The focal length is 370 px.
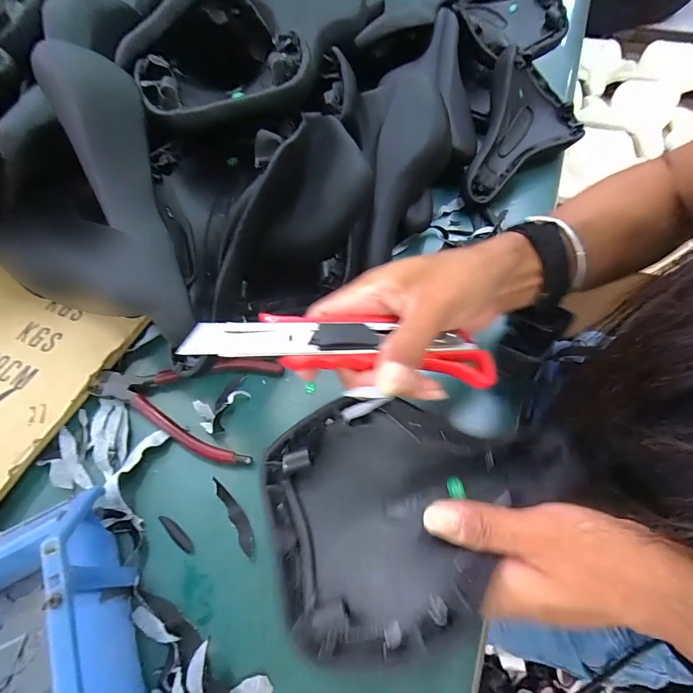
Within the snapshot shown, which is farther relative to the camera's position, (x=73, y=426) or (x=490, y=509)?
(x=73, y=426)

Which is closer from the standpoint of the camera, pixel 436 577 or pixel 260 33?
pixel 436 577

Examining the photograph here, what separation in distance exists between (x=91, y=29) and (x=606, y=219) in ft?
1.453

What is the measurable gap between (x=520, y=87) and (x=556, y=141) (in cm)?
7.7

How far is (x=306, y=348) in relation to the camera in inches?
7.72

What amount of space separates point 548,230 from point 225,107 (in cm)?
23.3

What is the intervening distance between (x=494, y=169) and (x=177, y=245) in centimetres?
34.0

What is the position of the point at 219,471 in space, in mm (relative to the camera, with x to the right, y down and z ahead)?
(-94, 93, 276)

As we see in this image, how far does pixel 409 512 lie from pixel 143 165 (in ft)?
0.870

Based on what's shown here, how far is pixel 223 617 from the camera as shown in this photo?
0.764ft

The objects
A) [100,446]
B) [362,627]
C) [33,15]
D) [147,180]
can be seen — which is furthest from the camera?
[33,15]

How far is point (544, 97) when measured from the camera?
0.462m

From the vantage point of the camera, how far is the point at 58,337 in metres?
0.322

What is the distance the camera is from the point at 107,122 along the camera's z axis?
22.6cm

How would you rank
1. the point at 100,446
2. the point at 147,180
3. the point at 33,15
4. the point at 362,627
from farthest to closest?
the point at 33,15, the point at 100,446, the point at 147,180, the point at 362,627

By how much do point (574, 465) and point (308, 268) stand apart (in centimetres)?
24.2

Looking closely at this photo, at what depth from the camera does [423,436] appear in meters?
0.229

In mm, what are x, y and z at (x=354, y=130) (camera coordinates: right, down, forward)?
(8, -202, 349)

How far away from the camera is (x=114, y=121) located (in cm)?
22.5

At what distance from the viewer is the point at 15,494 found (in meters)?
0.267

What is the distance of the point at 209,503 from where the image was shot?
266 mm

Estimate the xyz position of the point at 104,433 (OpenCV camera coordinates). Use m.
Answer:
(-0.185, 0.067, 0.286)

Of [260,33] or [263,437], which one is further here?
[260,33]
